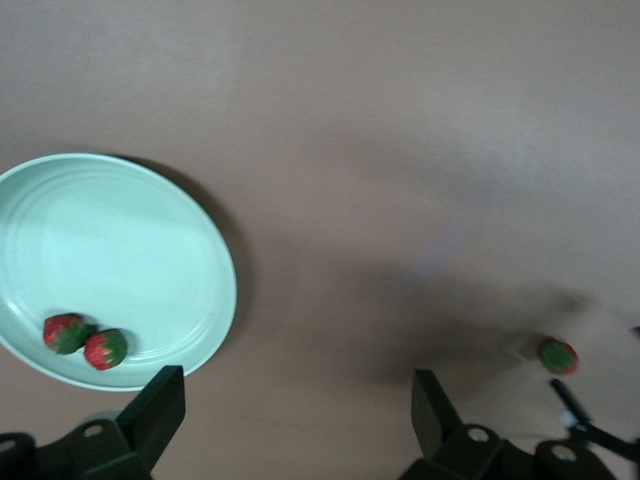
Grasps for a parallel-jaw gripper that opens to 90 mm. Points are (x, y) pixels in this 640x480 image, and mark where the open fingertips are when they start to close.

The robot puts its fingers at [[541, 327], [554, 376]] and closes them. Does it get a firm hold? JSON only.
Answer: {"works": true}

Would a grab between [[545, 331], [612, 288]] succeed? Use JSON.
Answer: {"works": false, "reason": "misses"}

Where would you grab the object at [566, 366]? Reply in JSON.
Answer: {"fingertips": [[521, 371], [586, 333]]}

